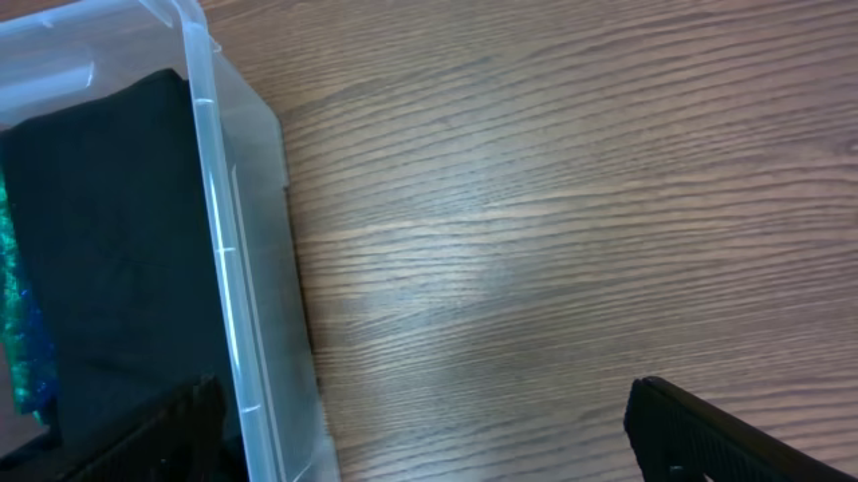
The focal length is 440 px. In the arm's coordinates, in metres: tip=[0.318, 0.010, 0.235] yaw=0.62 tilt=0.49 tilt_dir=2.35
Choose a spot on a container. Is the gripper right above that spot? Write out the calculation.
Container: pixel (85, 47)
Spot straight below the gripper: (453, 302)
Offset right in the picture ~ -0.222 m
Offset up in the picture ~ 0.160 m
Picture right, in the arm's axes = (cos(yaw), sin(yaw)) = (cos(0.62), sin(0.62)) = (0.814, 0.581)
Picture up, in the arm's axes = (-sin(yaw), cos(yaw)) = (-0.581, 0.814)
Move = offset right * picture right + offset up * picture up = -0.222 * (0.814, 0.581) + 0.160 * (-0.581, 0.814) = (-0.274, 0.001) m
Goal = tip + move = (0.318, 0.010) + (-0.274, 0.001) = (0.044, 0.011) m
Length of the move = sqrt((-0.274)**2 + 0.001**2) = 0.274 m
Lined up (within 0.02 m)? 0.274 >= 0.02, so no
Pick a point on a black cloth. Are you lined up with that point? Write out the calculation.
Black cloth: pixel (99, 159)
Spot straight below the gripper: (453, 302)
Offset right in the picture ~ -0.254 m
Offset up in the picture ~ 0.102 m
Picture right, in the arm's axes = (cos(yaw), sin(yaw)) = (cos(0.62), sin(0.62)) = (0.814, 0.581)
Picture up, in the arm's axes = (-sin(yaw), cos(yaw)) = (-0.581, 0.814)
Move = offset right * picture right + offset up * picture up = -0.254 * (0.814, 0.581) + 0.102 * (-0.581, 0.814) = (-0.266, -0.065) m
Goal = tip + move = (0.318, 0.010) + (-0.266, -0.065) = (0.052, -0.055) m
Length of the move = sqrt((-0.266)**2 + (-0.065)**2) = 0.274 m
Lined up (within 0.02 m)? 0.274 >= 0.02, so no
